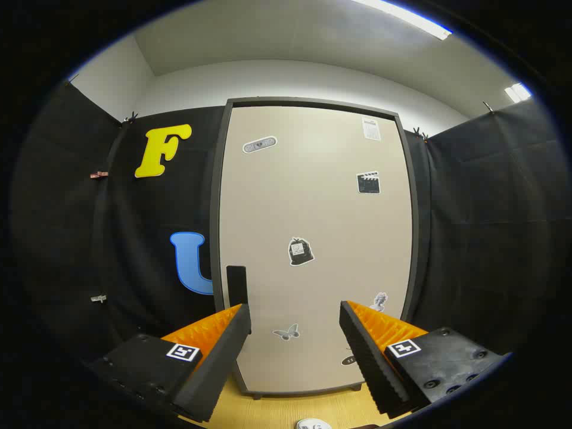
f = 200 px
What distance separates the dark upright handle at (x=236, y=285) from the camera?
Depth: 0.271 m.

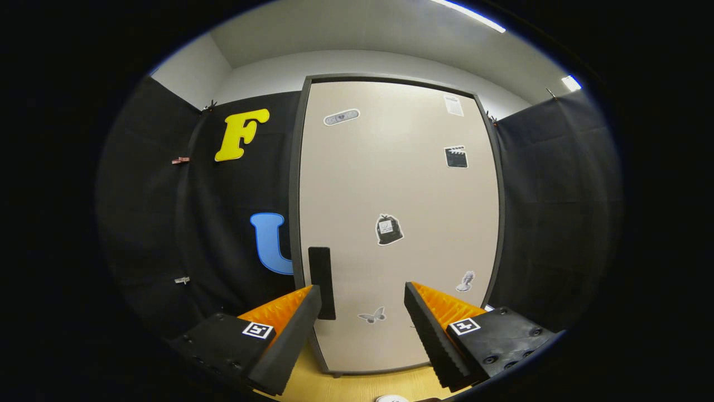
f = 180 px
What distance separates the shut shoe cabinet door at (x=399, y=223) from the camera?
Depth: 0.245 m.

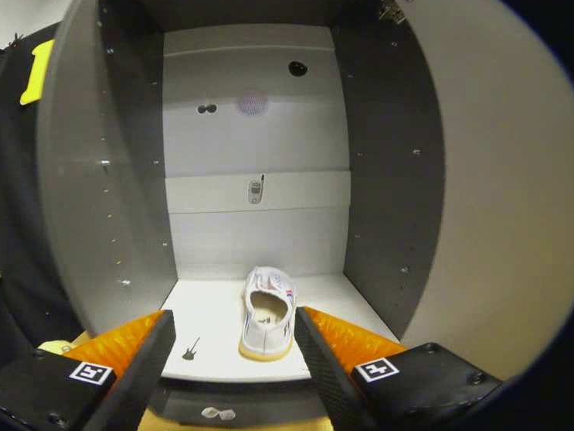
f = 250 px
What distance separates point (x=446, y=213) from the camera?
Depth: 0.216 m.

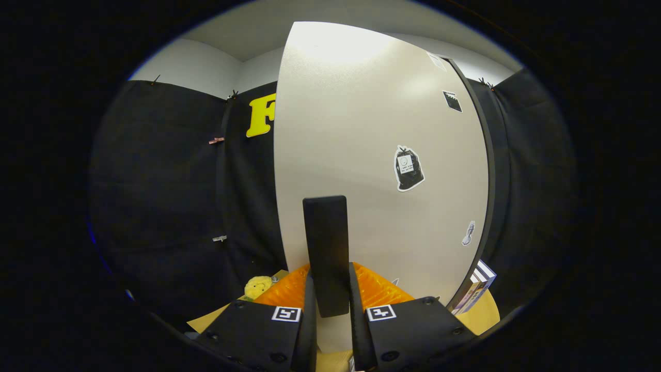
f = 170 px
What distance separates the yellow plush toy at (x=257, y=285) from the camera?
Depth: 0.533 m.

